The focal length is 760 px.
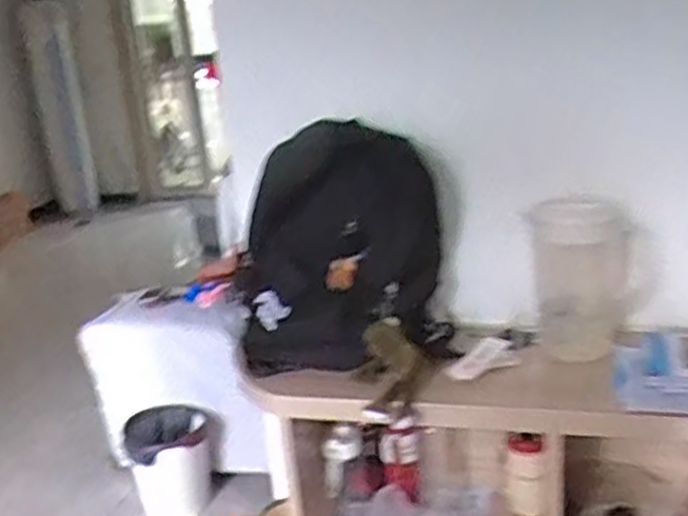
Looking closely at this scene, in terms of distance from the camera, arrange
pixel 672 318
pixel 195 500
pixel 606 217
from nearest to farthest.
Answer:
pixel 606 217, pixel 672 318, pixel 195 500

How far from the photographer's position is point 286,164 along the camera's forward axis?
3.843 ft

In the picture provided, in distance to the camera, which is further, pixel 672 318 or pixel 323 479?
pixel 672 318

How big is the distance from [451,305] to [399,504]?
1.299 ft

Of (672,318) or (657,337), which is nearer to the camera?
(657,337)

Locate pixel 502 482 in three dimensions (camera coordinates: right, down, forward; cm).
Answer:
(28.6, 40.6, 137.0)

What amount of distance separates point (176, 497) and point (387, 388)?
1306 millimetres

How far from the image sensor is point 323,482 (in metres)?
1.309

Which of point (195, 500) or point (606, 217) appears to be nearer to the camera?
point (606, 217)

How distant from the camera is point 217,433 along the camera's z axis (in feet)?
7.948

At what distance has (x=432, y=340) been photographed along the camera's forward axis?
1.269 meters

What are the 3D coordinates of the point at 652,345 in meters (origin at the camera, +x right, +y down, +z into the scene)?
(0.490, 0.140, 1.205)

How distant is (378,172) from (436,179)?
91mm

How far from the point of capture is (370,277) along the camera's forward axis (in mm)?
1233

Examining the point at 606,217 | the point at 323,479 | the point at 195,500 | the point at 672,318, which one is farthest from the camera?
the point at 195,500

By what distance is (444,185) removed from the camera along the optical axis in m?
1.182

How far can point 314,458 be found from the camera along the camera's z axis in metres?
1.313

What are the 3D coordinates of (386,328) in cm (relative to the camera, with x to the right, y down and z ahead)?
(6.3, 10.5, 113.9)

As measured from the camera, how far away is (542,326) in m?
1.249

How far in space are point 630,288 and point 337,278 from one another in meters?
0.521

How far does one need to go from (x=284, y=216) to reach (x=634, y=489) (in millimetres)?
798

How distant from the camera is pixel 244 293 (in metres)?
1.288

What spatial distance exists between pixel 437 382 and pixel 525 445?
0.246m
